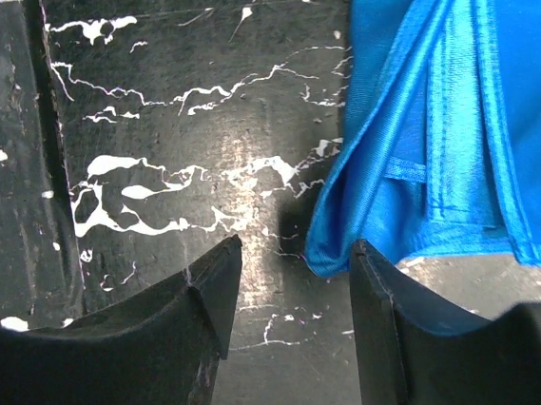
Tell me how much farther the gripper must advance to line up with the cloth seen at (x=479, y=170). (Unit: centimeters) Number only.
4.3
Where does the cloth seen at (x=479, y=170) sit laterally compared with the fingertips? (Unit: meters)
0.082 right
